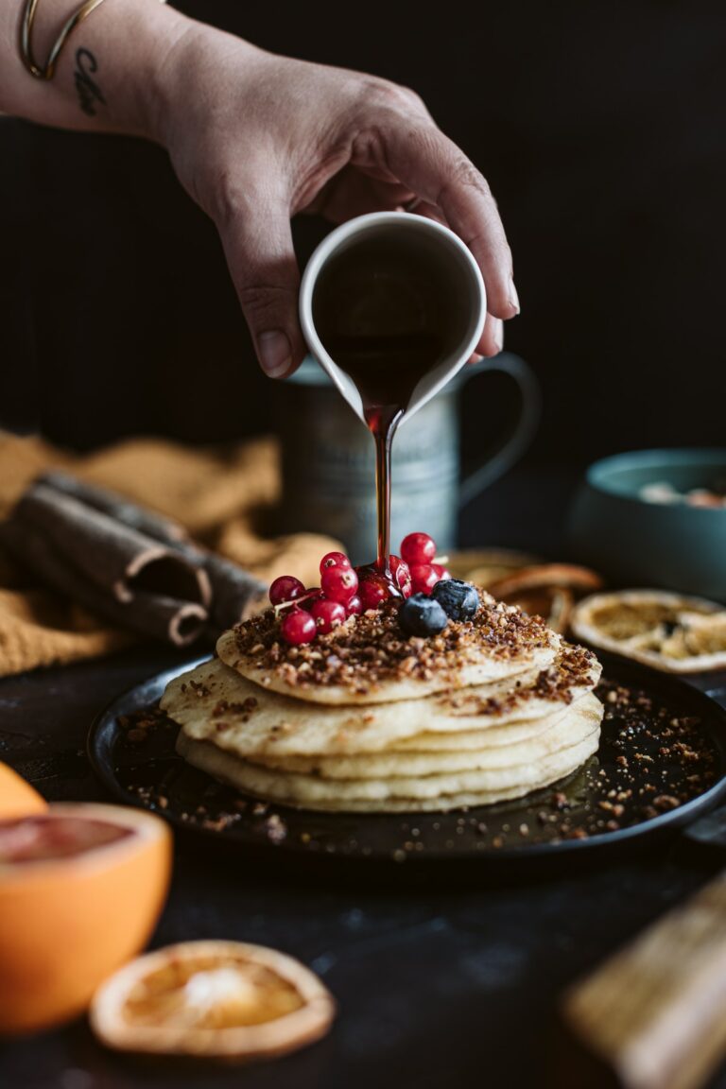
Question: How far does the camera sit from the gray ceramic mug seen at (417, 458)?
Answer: Around 76 centimeters.

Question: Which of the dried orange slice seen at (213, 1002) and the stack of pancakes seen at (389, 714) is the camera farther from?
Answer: Probably the stack of pancakes.

